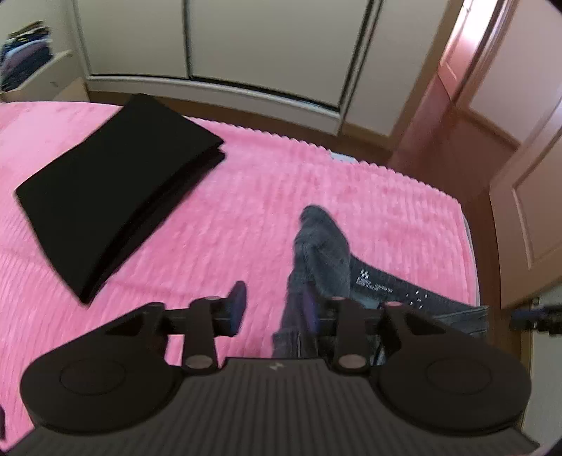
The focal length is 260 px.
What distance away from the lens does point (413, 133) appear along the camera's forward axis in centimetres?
145.0

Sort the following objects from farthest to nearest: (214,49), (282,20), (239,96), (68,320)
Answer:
1. (239,96)
2. (214,49)
3. (282,20)
4. (68,320)

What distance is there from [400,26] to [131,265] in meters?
1.119

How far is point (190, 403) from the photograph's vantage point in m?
0.045

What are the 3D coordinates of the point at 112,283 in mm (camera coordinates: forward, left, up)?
(245, 188, -66)

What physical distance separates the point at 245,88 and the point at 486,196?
5.249 ft

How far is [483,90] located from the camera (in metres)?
1.505

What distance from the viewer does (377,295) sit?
0.819 ft

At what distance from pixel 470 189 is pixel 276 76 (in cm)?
128.8

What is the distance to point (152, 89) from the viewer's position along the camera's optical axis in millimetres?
1275

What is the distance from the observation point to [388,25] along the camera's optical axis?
0.719 metres

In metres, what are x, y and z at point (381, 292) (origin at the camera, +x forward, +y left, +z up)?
(0.251, -0.107, -0.071)

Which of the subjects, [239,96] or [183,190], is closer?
[183,190]

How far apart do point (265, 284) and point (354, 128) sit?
119.7cm

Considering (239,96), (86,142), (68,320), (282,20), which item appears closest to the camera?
(68,320)

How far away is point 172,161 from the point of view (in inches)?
11.93

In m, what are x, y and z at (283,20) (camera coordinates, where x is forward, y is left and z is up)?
(0.844, -0.017, 0.854)

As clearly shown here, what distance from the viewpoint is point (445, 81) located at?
77.65 inches

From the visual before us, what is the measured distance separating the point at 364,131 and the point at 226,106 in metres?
0.752

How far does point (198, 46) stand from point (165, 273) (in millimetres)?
1240

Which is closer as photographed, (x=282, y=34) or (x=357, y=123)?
(x=282, y=34)

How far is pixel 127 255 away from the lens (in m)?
0.262

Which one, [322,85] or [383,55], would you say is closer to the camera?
[383,55]
